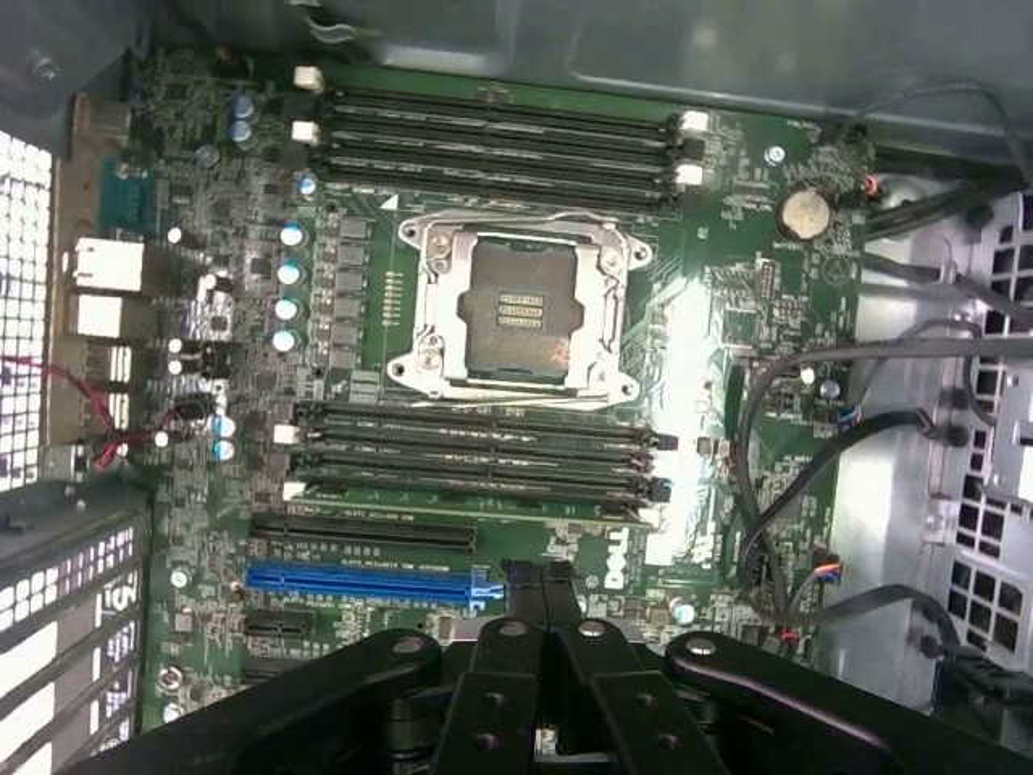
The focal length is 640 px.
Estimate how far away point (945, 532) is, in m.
0.286
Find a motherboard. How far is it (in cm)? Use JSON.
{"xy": [457, 322], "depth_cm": 25.1}
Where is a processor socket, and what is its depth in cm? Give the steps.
Position in the image: (518, 323)
Edge pixels: (417, 301), (622, 313)
Span in the image = sqrt((622 - 417)^2 + (313 - 301)^2) = 205 px
Actual span: about 8.3 cm
Distance from the camera = focal length * actual span / span in the image = 640 * 8.3 / 205 = 25.9 cm
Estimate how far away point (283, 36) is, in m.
0.234
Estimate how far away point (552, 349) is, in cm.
25.8
